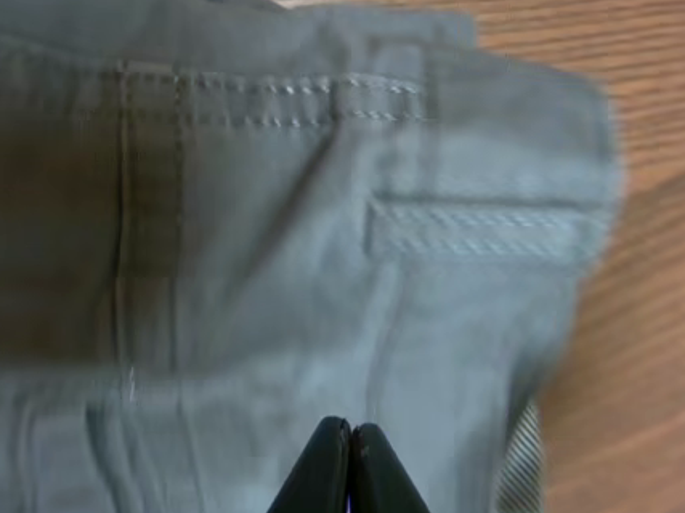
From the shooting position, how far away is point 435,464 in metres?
0.19

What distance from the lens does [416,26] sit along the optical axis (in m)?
0.15

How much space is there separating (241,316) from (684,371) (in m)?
0.21

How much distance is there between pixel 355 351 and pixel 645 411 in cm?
15.1

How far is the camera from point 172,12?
0.13 metres

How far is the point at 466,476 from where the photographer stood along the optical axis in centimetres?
19.9

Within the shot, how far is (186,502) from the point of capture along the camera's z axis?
6.38 inches

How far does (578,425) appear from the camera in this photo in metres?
0.22

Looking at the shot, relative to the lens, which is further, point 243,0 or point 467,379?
point 467,379

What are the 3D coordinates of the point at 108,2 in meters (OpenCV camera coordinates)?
(-0.056, -0.061, 0.126)

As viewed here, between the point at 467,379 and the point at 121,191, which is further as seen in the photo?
the point at 467,379

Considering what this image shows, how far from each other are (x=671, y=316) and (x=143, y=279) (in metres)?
0.21

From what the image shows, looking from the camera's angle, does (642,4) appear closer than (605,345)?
Yes

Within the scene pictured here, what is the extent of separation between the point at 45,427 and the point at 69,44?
0.330ft

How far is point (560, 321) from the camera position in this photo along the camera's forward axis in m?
0.20

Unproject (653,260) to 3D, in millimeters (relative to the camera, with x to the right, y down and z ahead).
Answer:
(129, 2, 212)

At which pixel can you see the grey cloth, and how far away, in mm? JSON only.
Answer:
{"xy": [239, 210], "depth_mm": 142}

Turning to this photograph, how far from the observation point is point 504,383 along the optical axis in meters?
0.20
